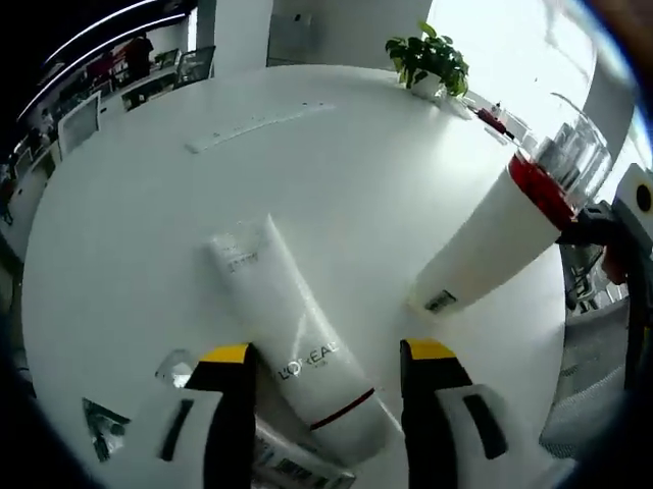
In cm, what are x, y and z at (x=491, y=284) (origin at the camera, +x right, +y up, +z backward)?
(9.0, -2.3, -9.5)

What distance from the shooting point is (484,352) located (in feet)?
0.442

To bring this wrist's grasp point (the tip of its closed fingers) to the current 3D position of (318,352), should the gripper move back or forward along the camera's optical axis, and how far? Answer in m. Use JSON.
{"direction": "back", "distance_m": 0.023}

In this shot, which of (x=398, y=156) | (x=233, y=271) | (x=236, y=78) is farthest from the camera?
(x=236, y=78)

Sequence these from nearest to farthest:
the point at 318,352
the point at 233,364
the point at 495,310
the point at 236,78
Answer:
1. the point at 233,364
2. the point at 318,352
3. the point at 495,310
4. the point at 236,78

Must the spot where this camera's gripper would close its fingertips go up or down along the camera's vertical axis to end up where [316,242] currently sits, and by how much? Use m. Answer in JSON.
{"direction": "up", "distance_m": 0.052}

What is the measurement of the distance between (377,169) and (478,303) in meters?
0.191

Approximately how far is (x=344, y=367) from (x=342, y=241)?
104 millimetres

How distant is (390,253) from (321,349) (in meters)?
0.106

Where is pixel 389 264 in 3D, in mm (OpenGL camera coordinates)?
(48, -16, -173)

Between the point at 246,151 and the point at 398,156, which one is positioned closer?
the point at 246,151

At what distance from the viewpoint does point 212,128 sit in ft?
0.883

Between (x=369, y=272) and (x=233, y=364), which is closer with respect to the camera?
(x=233, y=364)

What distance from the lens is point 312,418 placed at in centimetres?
8.1

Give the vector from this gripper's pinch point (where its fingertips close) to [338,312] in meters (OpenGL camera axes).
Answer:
(0.008, 0.004, -0.019)

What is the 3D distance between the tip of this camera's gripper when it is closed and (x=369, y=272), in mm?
61

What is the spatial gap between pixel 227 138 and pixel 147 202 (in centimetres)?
14.5

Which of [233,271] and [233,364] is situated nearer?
[233,364]

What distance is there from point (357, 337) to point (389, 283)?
51mm

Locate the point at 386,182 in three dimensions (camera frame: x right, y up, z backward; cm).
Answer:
(6.5, 7.2, -23.8)

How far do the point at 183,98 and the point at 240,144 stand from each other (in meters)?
0.418

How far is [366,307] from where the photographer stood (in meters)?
0.149

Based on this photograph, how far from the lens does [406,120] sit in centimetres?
40.2

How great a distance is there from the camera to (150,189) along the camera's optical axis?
0.181 meters

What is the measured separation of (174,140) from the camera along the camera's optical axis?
9.67 inches

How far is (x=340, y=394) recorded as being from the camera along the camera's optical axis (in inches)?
3.50

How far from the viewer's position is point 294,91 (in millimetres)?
419
